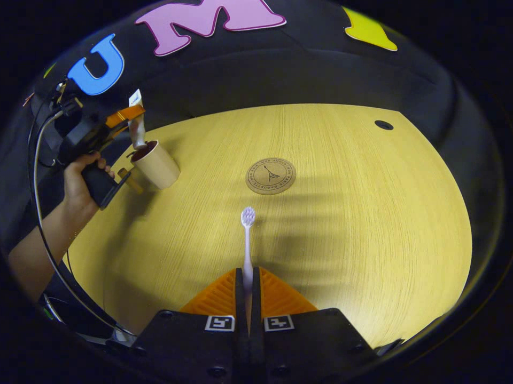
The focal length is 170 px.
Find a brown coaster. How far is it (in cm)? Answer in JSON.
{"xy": [272, 174], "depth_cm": 31.3}
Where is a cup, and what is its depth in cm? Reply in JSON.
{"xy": [153, 160], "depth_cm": 31.3}
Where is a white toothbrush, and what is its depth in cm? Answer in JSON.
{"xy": [248, 214], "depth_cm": 19.6}
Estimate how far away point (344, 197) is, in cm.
24.0
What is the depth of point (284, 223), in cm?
24.7
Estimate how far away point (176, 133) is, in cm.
57.1
